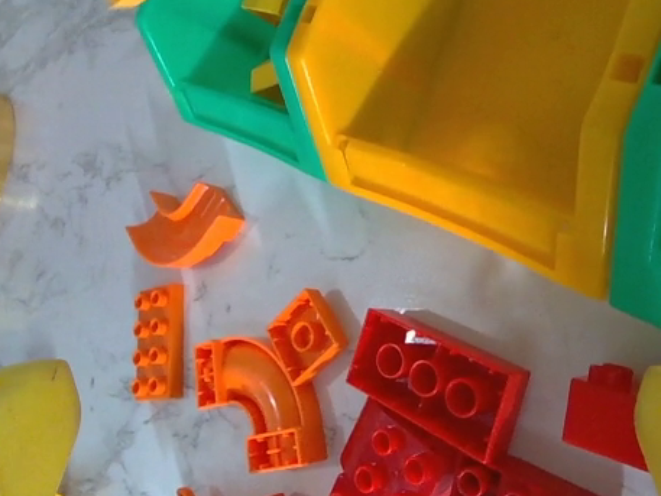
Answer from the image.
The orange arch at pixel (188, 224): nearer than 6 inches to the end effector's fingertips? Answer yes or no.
No.
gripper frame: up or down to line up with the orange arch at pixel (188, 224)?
Down.
